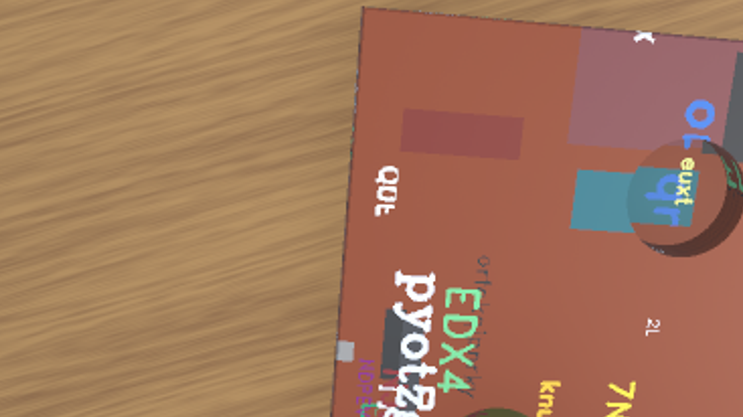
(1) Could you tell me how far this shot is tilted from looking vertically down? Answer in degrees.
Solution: about 13°
